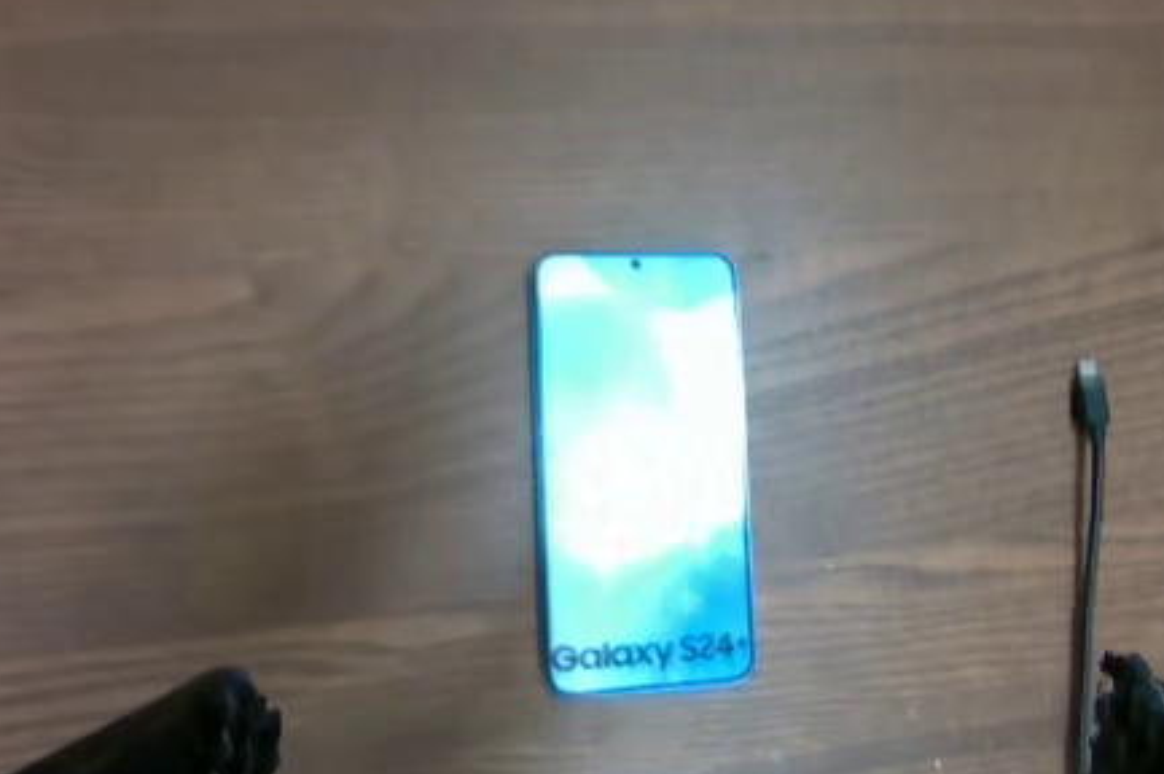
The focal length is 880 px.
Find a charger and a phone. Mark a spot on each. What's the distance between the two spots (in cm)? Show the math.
Charger: at (1090, 404), depth ≈ 35.4 cm
Phone: at (643, 468), depth ≈ 31.6 cm
Difference in the image plane ≈ 18.1 cm
Depth difference = 35.4 - 31.6 = 3.8 cm
Distance = √(difference in the image plane² + depth difference²) = √(18.1² + 3.8²) = 18.5 cm
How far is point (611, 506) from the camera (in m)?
0.312
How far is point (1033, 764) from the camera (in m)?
0.345
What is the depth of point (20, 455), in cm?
28.5
